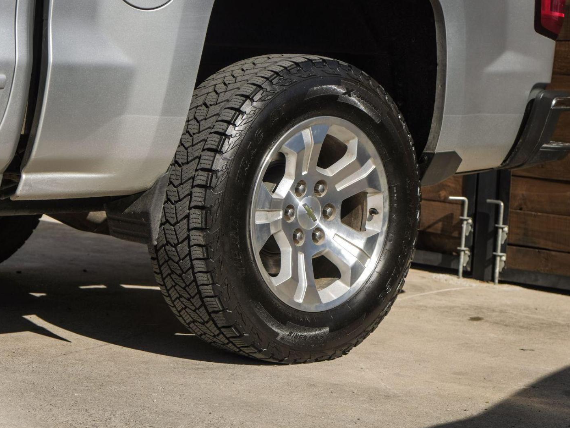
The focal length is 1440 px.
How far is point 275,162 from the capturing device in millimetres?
5197

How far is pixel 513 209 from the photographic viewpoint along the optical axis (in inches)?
318

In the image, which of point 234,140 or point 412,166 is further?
point 412,166

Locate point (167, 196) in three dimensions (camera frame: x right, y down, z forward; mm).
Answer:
(-372, -55, 4579)

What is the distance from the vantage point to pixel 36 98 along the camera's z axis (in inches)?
158

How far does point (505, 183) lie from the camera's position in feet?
26.5

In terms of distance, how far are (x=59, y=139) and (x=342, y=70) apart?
1427mm

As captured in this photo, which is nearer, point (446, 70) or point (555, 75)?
point (446, 70)

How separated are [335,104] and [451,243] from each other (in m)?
3.57

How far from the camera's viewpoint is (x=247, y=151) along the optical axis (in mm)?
4627

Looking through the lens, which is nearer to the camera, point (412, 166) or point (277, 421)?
point (277, 421)

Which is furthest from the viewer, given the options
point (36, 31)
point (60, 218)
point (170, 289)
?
point (60, 218)

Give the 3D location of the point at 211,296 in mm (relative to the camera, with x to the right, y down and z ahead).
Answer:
(-233, 260, 4566)

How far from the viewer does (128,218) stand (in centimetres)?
462

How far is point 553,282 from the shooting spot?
7.86 meters

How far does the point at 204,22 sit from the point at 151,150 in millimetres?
445

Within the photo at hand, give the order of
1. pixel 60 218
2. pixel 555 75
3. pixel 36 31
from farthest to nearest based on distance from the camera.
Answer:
pixel 555 75 > pixel 60 218 > pixel 36 31

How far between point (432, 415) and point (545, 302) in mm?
3345

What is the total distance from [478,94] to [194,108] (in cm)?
146

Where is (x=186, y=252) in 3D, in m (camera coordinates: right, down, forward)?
(-0.31, 0.12, 4.54)

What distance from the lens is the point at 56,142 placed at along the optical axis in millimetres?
4044

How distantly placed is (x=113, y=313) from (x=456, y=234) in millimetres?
2885

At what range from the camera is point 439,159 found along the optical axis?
575cm
